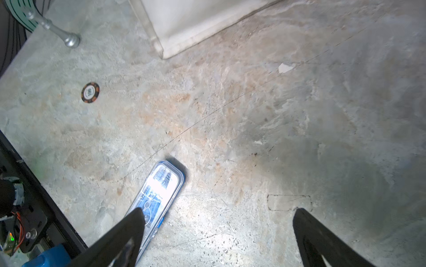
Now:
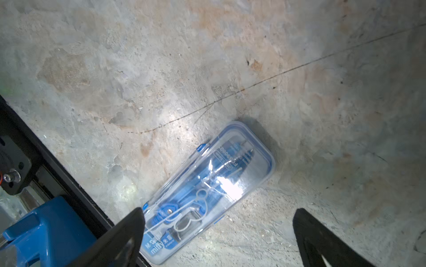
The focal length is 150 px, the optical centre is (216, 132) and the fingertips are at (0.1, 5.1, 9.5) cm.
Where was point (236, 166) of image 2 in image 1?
[164, 183]
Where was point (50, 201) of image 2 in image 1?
[52, 248]
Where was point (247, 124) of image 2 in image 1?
[169, 160]
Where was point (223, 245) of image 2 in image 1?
[169, 248]
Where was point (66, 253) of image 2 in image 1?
out of view
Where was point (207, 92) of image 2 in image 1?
[150, 150]
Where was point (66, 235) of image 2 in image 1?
out of view
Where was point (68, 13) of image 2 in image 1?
[86, 130]
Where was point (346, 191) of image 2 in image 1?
[224, 184]
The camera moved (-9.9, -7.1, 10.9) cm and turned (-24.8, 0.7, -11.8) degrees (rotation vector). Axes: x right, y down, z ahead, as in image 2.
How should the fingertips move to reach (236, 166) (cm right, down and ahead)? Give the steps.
In image 1: (164, 183)
Lens distortion: small
Corrected for the turn = (164, 183) rotated by (24.8, -0.7, 11.8) degrees = (161, 105)
Shift in x = 161 - 236 = -75 px
Pixels from centre = 161 - 216 = -55 px
Depth = (focal length · move right - pixels from centre · move ahead) / shift = (150 · (-9.9) - (-55) · 10.9) / (-75) = (-1485 - (-599.5)) / (-75) = -885.5 / (-75) = 11.8 cm
Right of the camera ≈ 1.6 cm
Down from the camera ≈ 2.5 cm
Offset = (right, down, depth) - fingertips = (1.6, 2.5, 11.8) - (0.1, 5.1, 9.5) = (1.5, -2.6, 2.3) cm
Would the fingertips close on that exact spot? no
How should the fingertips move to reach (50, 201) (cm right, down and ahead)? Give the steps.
In image 1: (52, 248)
Lens distortion: small, but non-square pixels can throw off triangulation
Depth ≈ 16.5 cm
Right of the camera ≈ -18.4 cm
Down from the camera ≈ 7.1 cm
Offset = (right, down, depth) - fingertips = (-18.4, 7.1, 16.5) - (0.1, 5.1, 9.5) = (-18.5, 2.0, 7.0) cm
Would the fingertips close on that exact spot? no
